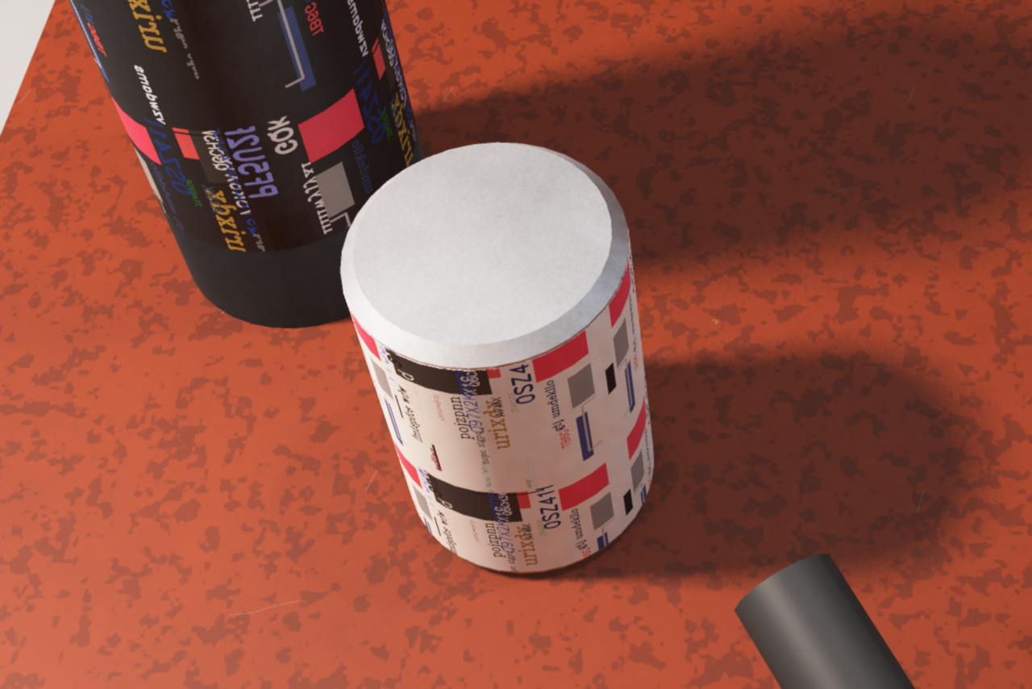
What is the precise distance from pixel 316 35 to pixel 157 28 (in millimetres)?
44

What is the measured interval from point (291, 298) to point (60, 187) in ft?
0.40

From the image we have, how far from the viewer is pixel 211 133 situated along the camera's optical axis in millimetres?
486

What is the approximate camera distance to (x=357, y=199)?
0.52 meters

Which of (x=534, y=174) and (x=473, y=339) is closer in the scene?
(x=473, y=339)

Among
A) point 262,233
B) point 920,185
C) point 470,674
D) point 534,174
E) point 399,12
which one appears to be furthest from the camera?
point 399,12

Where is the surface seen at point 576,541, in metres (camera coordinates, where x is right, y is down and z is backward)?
(0.017, 0.056, -0.480)

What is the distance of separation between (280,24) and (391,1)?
0.20 meters

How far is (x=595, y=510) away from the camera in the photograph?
473mm

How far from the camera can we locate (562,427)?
43.5cm

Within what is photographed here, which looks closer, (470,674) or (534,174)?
(534,174)

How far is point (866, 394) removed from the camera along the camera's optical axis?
51.6 centimetres

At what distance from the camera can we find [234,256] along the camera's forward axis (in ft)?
1.75

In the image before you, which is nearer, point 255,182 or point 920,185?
point 255,182

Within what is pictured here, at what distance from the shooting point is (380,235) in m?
0.43

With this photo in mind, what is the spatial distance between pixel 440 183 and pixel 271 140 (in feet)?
0.24

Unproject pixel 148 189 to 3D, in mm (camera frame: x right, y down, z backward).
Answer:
(-132, -56, -607)

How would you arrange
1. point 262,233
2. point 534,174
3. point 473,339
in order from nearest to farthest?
point 473,339 → point 534,174 → point 262,233

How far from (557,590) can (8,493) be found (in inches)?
7.07

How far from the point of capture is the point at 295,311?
553mm

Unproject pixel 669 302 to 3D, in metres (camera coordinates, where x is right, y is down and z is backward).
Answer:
(0.050, -0.013, -0.547)

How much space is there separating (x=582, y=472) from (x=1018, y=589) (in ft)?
0.42

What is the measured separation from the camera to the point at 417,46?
2.078 feet
